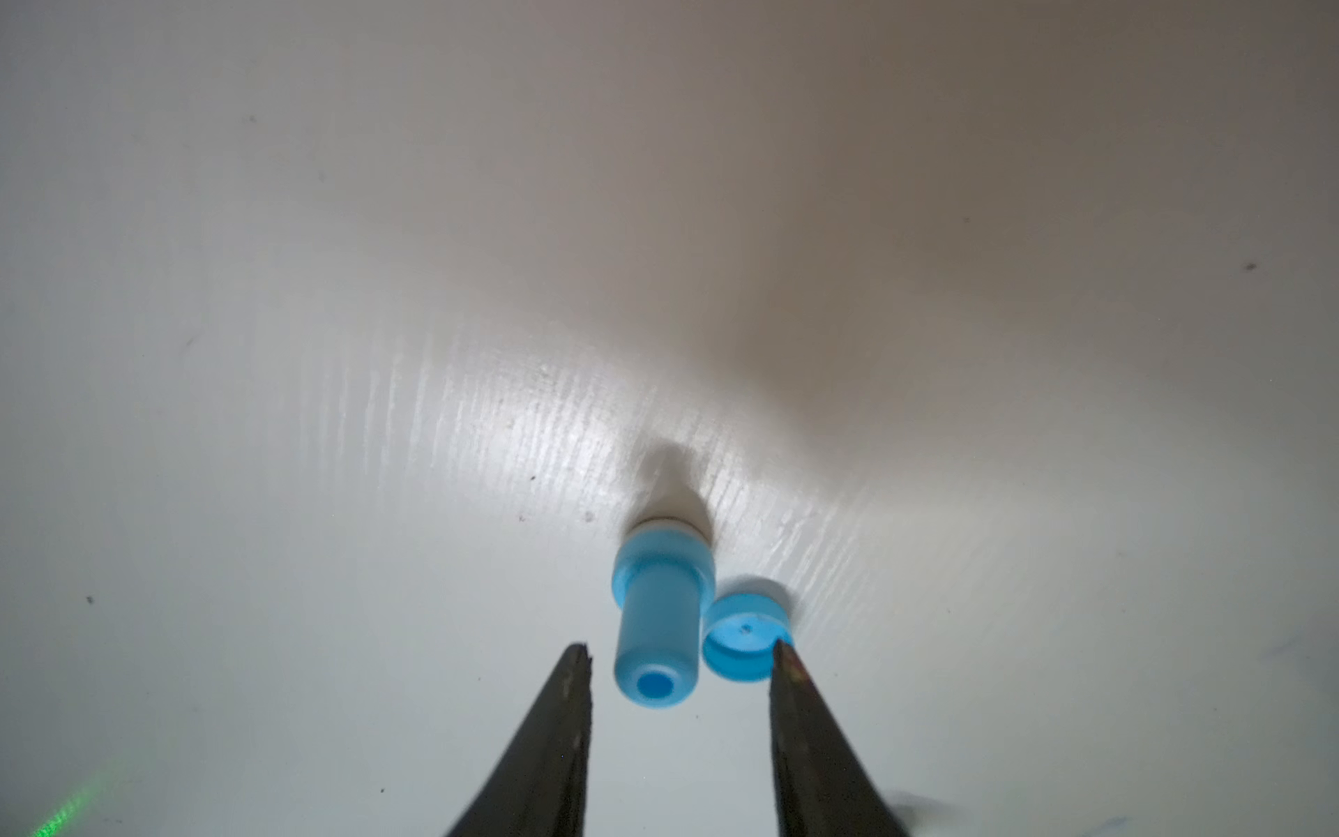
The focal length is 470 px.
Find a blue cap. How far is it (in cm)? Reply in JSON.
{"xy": [746, 623], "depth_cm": 12.9}
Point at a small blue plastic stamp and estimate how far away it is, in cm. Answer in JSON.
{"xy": [653, 547], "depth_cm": 11.3}
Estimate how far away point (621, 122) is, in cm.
8.5
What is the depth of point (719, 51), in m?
0.081
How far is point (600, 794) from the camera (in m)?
0.171
